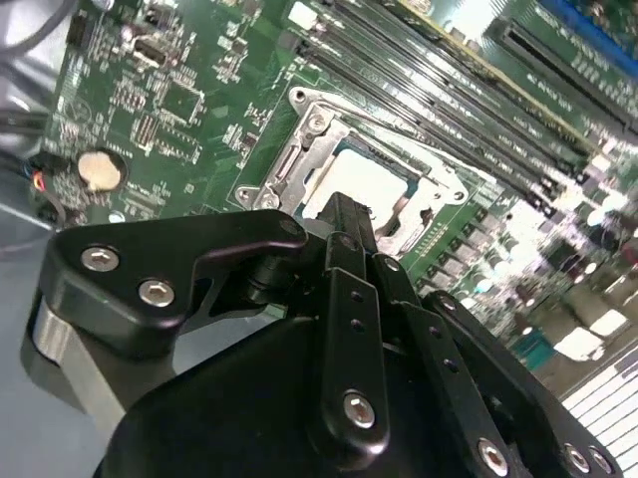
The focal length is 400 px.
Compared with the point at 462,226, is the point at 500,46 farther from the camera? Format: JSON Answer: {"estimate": false}
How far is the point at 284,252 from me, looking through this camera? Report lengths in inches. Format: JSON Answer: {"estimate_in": 4.2}
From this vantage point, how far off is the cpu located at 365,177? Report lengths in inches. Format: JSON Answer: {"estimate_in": 7.5}
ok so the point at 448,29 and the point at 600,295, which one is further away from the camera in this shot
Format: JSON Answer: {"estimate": "point at 600,295"}
